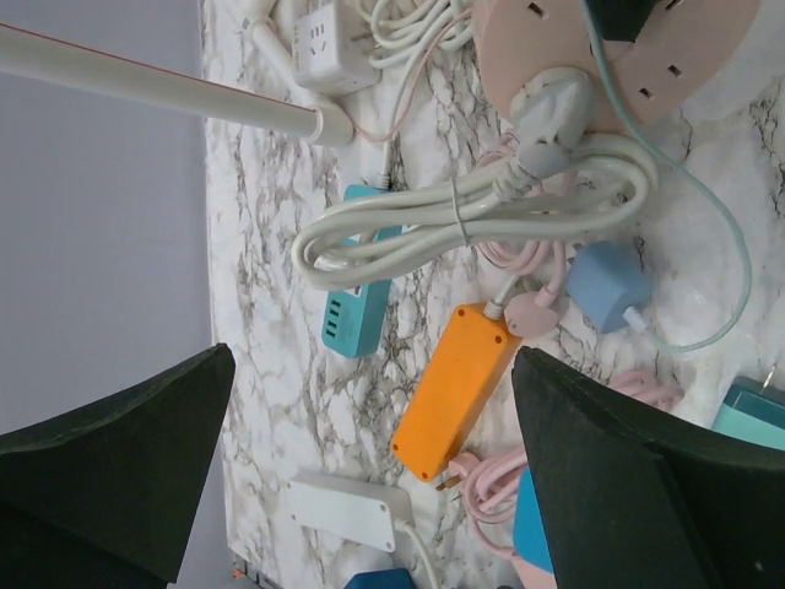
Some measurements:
<question>Moving the blue plug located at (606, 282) so it sits at the small blue adapter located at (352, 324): farther from the camera, or closer to the camera?</question>
<answer>farther</answer>
<question>Direction check: does moving the small blue adapter to the blue plug mean going left or right in the image?</question>
<answer>right</answer>
